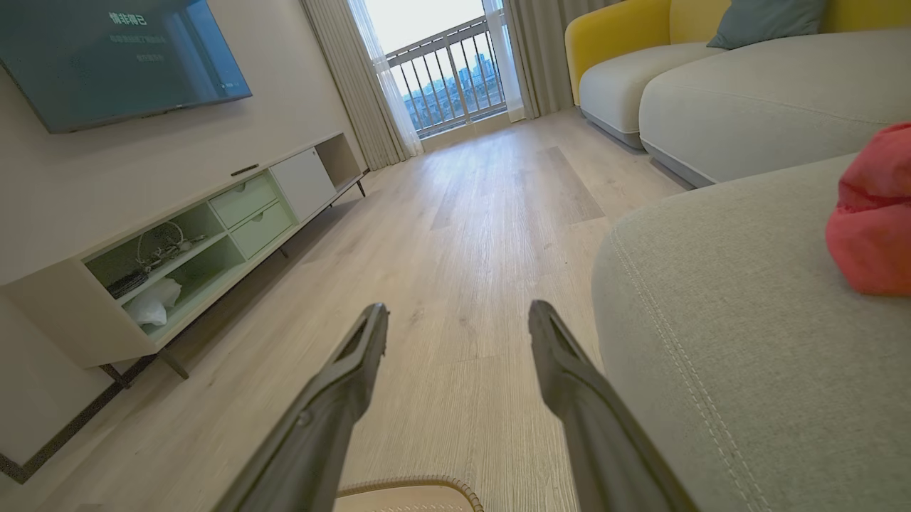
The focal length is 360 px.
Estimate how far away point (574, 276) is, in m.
0.98
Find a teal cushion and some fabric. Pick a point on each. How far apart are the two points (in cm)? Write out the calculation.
Teal cushion: pixel (757, 20), depth ≈ 122.0 cm
Fabric: pixel (757, 356), depth ≈ 22.3 cm
Offset across the image ≈ 127.2 cm
Depth offset = 122.0 - 22.3 = 99.7 cm
Total distance = √(offset across the image² + depth offset²) = √(127.2² + 99.7²) = 161.6 cm
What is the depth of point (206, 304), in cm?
130.0
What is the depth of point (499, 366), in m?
0.79
